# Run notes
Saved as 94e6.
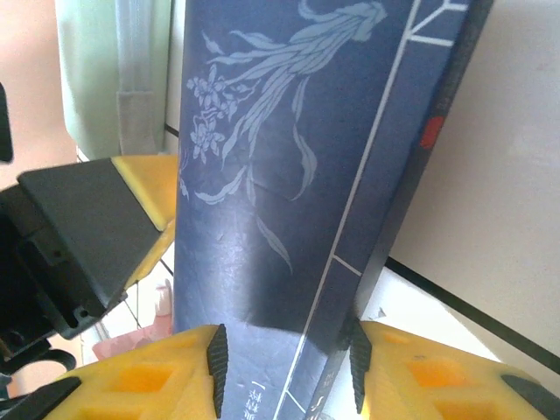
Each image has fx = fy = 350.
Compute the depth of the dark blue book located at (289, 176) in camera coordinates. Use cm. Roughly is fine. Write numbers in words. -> nine centimetres
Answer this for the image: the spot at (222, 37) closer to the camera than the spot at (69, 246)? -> yes
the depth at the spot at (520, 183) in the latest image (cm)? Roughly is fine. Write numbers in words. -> eight centimetres
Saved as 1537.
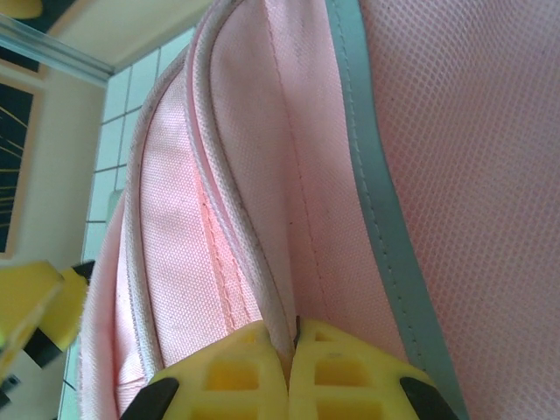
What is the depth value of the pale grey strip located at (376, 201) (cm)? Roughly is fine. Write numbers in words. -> ten centimetres
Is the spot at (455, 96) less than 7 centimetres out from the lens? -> no
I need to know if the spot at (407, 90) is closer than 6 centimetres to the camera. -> no
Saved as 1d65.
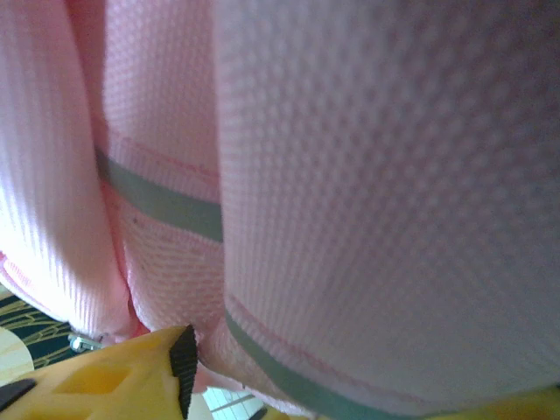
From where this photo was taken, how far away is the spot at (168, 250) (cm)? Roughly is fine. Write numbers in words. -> nine centimetres
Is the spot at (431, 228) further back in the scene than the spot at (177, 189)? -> no
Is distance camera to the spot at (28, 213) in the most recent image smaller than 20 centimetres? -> yes
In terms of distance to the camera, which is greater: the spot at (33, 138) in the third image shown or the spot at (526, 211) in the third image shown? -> the spot at (33, 138) in the third image shown
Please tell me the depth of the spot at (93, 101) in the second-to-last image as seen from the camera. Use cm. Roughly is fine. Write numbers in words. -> seventy-four centimetres
